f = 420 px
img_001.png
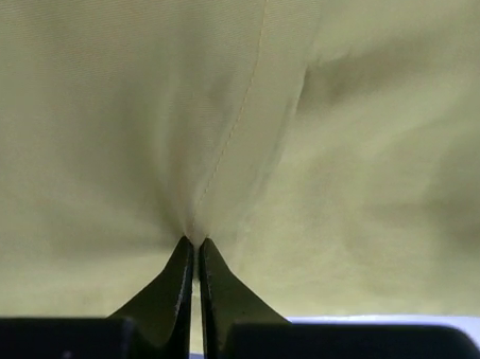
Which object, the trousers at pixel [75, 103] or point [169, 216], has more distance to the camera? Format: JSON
{"answer": "point [169, 216]"}

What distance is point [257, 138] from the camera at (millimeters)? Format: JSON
{"answer_mm": 141}

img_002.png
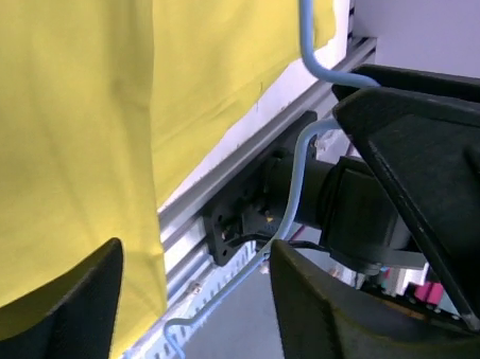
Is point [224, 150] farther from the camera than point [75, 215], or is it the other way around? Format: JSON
{"answer": "point [224, 150]"}

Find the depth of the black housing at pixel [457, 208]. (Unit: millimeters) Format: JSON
{"answer_mm": 129}

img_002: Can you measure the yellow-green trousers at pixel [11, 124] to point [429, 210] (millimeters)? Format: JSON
{"answer_mm": 156}

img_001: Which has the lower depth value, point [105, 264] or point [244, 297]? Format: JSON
{"answer": "point [244, 297]"}

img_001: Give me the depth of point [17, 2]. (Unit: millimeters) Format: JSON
{"answer_mm": 112}

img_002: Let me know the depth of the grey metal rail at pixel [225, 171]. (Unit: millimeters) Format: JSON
{"answer_mm": 351}

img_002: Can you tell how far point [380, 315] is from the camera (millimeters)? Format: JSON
{"answer_mm": 83}

